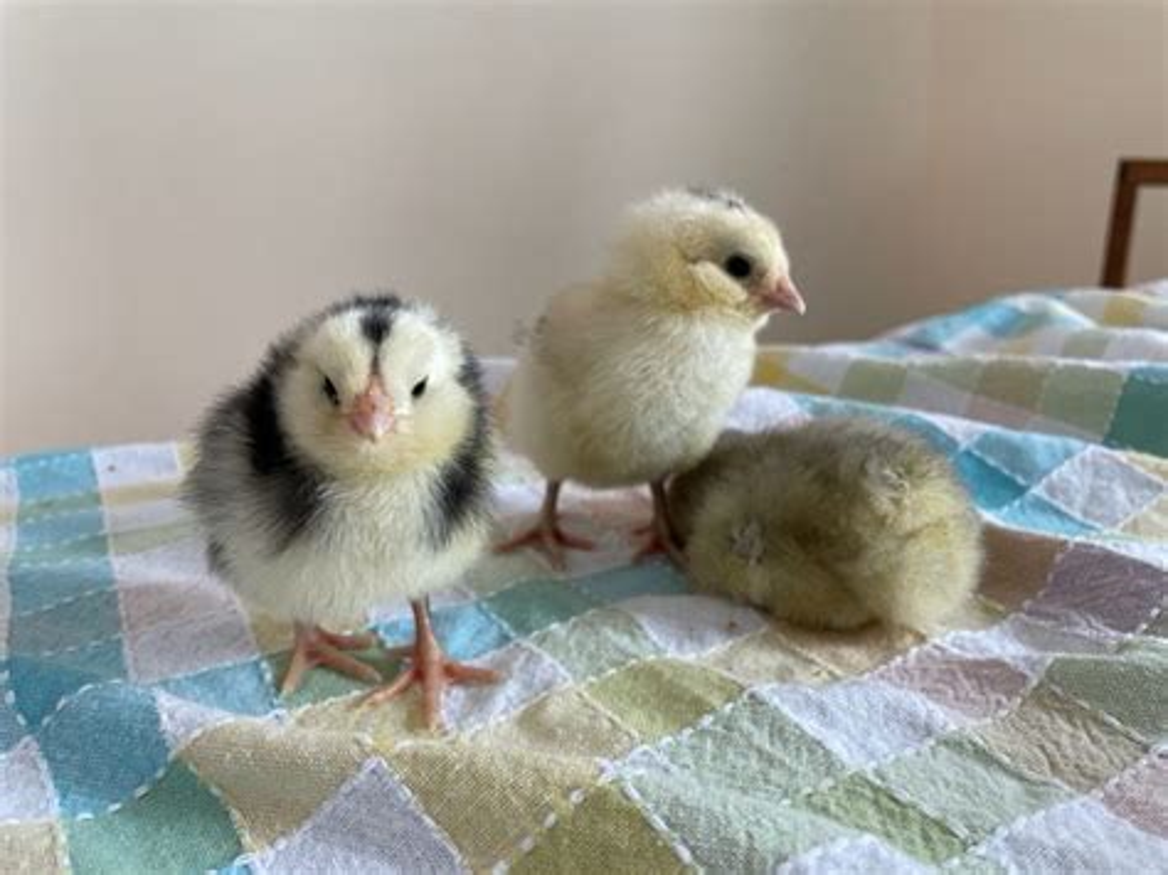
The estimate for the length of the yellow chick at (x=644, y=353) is nine centimetres.
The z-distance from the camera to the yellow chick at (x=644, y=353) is thirty-four centimetres.
